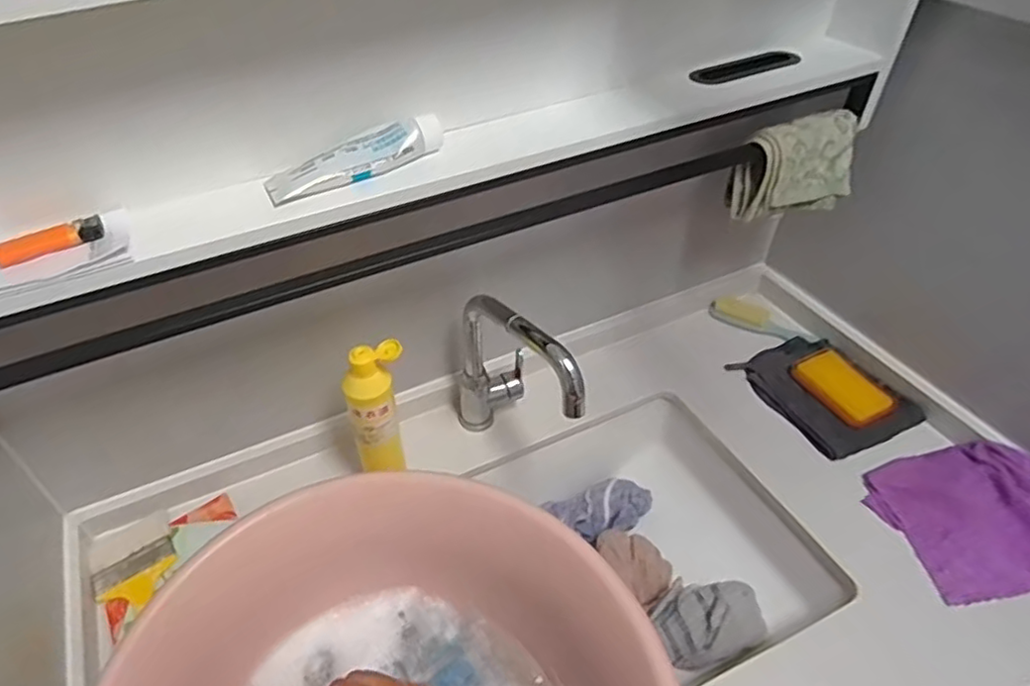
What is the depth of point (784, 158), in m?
0.725
